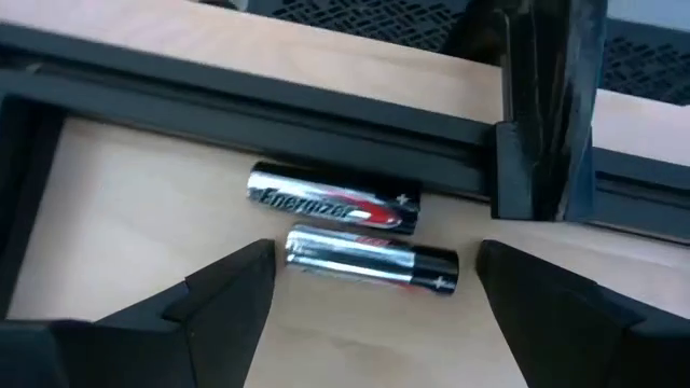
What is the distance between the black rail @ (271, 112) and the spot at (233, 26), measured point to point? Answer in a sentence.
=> I'd say 4.2 cm.
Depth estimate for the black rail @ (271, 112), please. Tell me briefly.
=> Approximately 9.5 cm.
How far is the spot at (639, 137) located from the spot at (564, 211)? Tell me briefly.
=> Somewhere around 6.0 cm.
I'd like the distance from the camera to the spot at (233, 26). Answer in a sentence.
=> The spot at (233, 26) sits about 11.4 cm away.
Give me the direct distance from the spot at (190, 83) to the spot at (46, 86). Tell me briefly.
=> approx 4.1 cm
